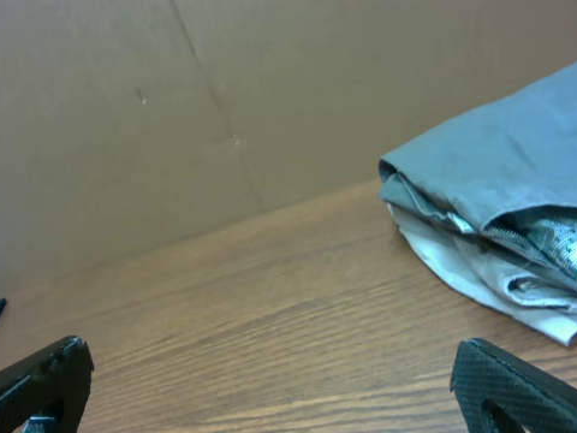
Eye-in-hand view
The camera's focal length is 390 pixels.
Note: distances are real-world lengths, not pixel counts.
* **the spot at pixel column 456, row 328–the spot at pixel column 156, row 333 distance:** 323 millimetres
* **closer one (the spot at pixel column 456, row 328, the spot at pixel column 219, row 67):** the spot at pixel column 456, row 328
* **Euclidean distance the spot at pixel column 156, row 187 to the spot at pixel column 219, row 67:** 217 millimetres
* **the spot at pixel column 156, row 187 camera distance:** 626 millimetres
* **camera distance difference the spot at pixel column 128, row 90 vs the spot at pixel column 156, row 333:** 97 millimetres
